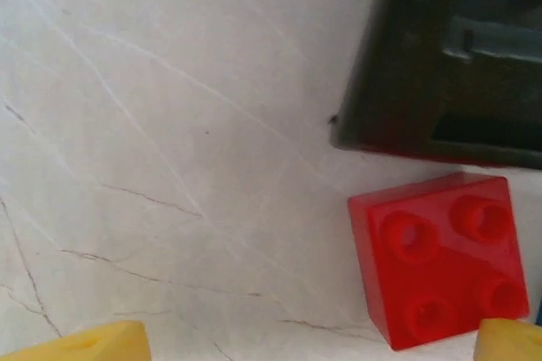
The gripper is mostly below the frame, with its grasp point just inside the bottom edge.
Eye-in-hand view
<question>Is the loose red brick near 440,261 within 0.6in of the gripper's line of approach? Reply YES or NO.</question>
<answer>NO</answer>
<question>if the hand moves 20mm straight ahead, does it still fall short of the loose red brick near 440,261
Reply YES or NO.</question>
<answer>NO</answer>
